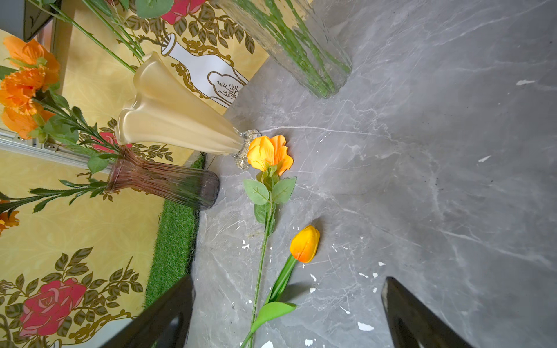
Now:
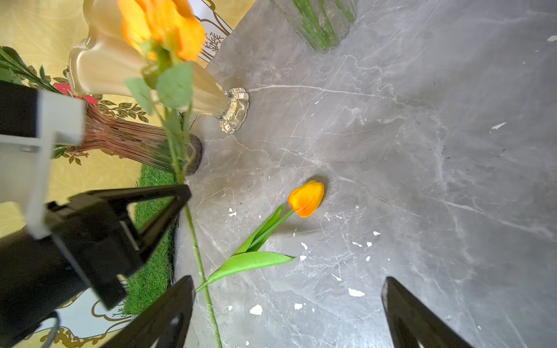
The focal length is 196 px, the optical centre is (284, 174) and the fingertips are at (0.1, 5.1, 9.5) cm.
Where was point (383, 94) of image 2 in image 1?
[379, 133]
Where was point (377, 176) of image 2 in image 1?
[378, 207]
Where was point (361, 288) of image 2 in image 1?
[370, 322]
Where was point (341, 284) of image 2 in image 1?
[350, 317]
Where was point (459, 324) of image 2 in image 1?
out of view
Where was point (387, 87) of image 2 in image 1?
[382, 127]
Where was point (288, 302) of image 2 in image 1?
[299, 338]
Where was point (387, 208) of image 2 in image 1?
[389, 238]
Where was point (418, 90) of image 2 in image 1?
[409, 129]
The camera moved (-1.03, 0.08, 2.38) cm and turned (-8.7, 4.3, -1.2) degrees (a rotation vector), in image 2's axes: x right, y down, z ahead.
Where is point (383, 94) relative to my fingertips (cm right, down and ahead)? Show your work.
In image 1: (379, 133)
Lens distortion: small
Corrected for the turn = (379, 133) rotated by (8.7, -4.3, 1.2) degrees = (366, 105)
Shift in x = 366 - 383 = -17 px
Pixels from centre = 366 - 284 = 82 px
Depth = (focal length × move right - pixels from centre × move ahead) / shift = (196 × (-1.03) - 82 × 2.38) / (-17) = (-201.88 - 195.16) / (-17) = -397.04 / (-17) = 23.4 cm
Right of the camera ≈ 11.8 cm
Down from the camera ≈ -8.9 cm
From the fingertips = (right, down, depth) - fingertips = (11.8, -8.9, 23.4) - (0.1, 5.1, 9.5) = (11.7, -14.0, 13.9) cm
Is that point where the fingertips would close? no
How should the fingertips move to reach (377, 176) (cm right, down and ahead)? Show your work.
In image 1: (378, 207)
Lens distortion: small
Corrected for the turn = (378, 207) rotated by (8.7, -4.3, 1.2) degrees = (359, 178)
Shift in x = 359 - 377 = -18 px
Pixels from centre = 359 - 284 = 75 px
Depth = (focal length × move right - pixels from centre × move ahead) / shift = (196 × (-1.03) - 75 × 2.38) / (-18) = (-201.88 - 178.5) / (-18) = -380.38 / (-18) = 21.1 cm
Right of the camera = (x - centre x) × depth / focal length = (377 - 284) × 21.1 / 196 = 10.0 cm
Down from the camera = (y - centre y) × depth / focal length = (176 - 174) × 21.1 / 196 = 0.2 cm
From the fingertips = (right, down, depth) - fingertips = (10.0, 0.2, 21.1) - (0.1, 5.1, 9.5) = (9.9, -4.9, 11.6) cm
Is that point where the fingertips would close? no
